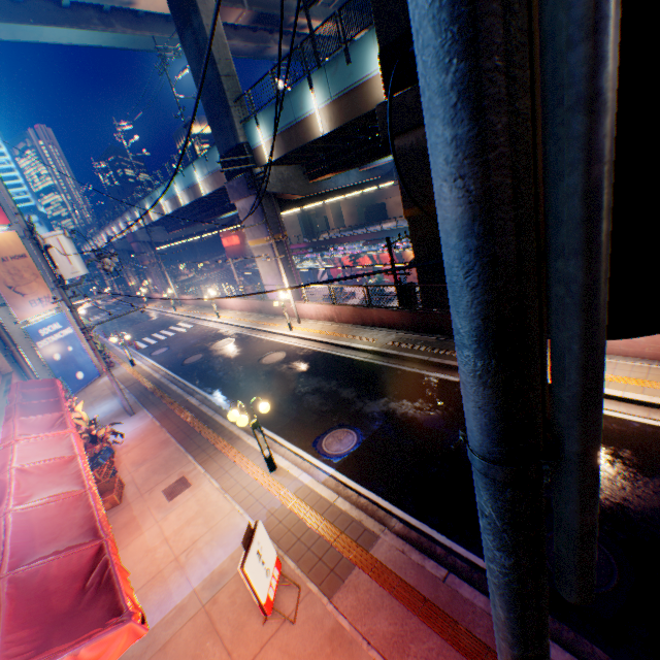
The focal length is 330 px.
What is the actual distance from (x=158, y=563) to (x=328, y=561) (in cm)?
396

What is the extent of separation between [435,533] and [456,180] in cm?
754

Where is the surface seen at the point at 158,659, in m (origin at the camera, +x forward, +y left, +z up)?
(5.62, 2.92, -5.61)

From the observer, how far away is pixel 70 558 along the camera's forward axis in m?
3.54

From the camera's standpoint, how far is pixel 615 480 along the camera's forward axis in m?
6.62

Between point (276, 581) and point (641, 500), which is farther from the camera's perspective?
point (641, 500)

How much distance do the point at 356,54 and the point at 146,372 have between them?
62.2 feet

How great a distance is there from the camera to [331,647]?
203 inches

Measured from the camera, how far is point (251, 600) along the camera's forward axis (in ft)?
20.0

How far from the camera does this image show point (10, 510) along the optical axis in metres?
4.18

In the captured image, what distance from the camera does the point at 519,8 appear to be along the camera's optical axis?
22.9 inches

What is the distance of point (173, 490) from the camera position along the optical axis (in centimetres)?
938

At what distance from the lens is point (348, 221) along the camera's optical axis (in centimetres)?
7262

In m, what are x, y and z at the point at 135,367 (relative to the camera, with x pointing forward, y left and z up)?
(20.56, 12.11, -2.35)

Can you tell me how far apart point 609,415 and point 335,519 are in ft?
23.4

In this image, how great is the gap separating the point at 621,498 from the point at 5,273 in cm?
2465

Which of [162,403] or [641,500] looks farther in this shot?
[162,403]

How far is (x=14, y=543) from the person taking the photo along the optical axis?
368 cm

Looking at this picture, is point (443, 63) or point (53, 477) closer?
point (443, 63)

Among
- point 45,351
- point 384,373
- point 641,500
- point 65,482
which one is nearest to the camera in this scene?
point 65,482

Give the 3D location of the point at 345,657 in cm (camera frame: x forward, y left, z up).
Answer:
(500, -24, -496)

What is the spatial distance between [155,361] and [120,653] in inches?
821

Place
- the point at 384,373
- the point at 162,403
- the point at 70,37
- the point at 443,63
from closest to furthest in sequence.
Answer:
the point at 443,63 < the point at 384,373 < the point at 162,403 < the point at 70,37
